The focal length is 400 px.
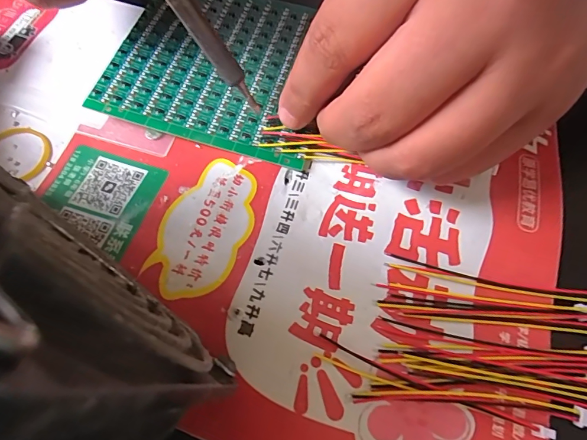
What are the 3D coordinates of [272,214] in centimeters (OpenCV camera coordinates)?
(-0.8, -0.2, 15.8)

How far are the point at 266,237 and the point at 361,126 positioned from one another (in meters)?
0.056

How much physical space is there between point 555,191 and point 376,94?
9.0 cm

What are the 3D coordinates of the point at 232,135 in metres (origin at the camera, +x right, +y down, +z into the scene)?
(-0.026, -0.036, 0.168)

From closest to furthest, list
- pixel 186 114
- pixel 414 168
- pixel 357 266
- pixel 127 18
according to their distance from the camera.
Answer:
pixel 414 168 < pixel 357 266 < pixel 186 114 < pixel 127 18

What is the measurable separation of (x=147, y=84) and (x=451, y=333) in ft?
0.523

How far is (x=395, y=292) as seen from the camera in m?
0.145

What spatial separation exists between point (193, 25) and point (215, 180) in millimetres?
60

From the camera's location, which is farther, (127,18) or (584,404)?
(127,18)

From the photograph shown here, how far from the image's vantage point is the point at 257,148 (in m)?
0.166

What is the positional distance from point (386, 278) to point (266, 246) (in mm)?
45

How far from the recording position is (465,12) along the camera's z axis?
0.102 metres

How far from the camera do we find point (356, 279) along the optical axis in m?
0.146

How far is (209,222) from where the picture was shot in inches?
6.07

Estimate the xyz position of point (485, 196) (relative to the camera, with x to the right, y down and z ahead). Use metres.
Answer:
(0.072, -0.009, 0.157)

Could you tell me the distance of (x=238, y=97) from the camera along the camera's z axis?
176 mm

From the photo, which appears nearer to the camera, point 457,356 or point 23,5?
point 457,356

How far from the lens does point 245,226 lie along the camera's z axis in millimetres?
156

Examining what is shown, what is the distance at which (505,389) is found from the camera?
135mm

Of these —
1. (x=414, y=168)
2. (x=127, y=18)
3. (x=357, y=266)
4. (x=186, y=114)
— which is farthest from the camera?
(x=127, y=18)

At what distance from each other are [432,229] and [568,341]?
5.5 cm

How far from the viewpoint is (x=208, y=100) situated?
0.174 metres

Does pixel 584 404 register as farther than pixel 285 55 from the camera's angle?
No
